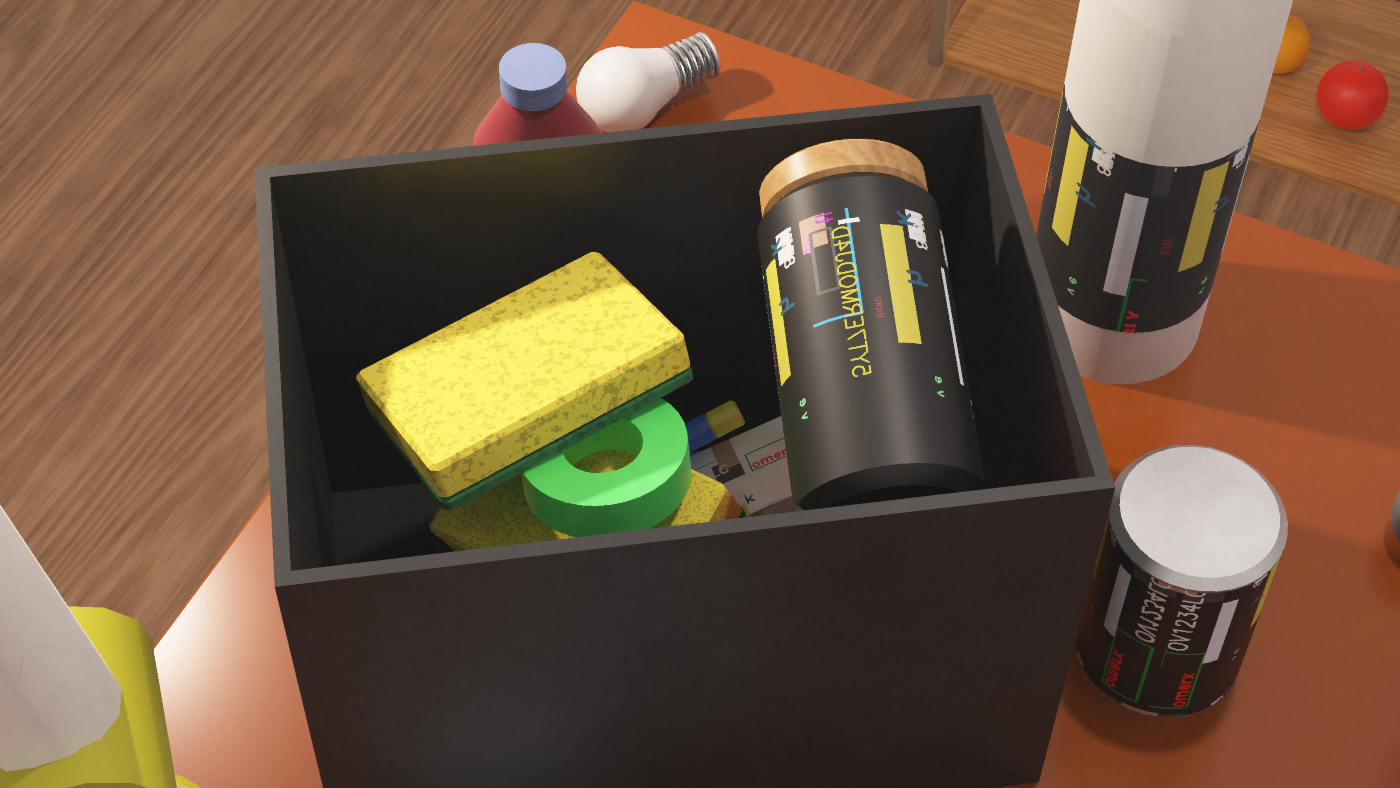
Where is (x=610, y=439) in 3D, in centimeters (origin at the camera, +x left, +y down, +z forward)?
(3.6, 1.8, 94.7)

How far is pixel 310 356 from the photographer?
1027 millimetres

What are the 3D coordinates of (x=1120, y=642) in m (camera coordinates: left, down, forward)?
(-0.180, 0.106, 1.009)

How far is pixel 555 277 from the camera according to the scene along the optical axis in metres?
0.964

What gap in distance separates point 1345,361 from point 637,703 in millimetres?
445

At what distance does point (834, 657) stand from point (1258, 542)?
0.621 feet

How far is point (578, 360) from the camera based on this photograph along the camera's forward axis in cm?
92.3

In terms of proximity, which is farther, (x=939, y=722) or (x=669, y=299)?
(x=669, y=299)

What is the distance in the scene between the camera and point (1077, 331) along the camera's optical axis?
1136 mm

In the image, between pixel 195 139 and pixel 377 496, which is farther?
pixel 195 139

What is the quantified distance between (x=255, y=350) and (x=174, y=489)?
0.179 m

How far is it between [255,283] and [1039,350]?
1.604 m

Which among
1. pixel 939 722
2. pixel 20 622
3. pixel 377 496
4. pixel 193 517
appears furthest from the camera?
pixel 193 517

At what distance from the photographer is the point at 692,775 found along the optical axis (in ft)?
3.186

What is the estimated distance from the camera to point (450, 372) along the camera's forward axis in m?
0.932

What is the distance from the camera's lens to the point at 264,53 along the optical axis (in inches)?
102.62

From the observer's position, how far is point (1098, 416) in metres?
1.144

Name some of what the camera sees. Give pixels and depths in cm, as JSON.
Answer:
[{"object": "can", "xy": [1180, 579], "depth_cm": 95.8}, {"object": "sponge", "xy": [524, 379], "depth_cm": 92.1}]
